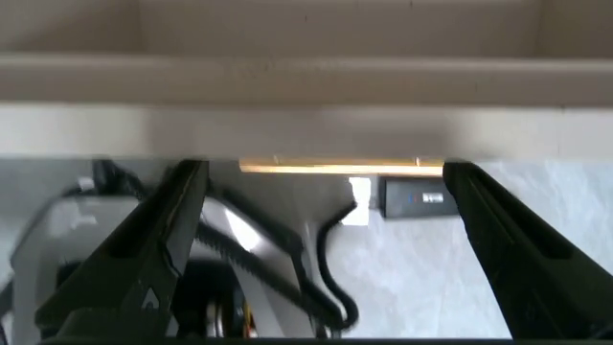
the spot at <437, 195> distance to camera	629 millimeters
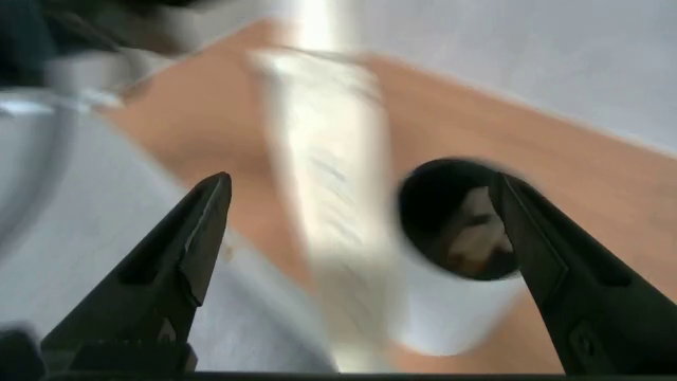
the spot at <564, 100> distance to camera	647 millimeters
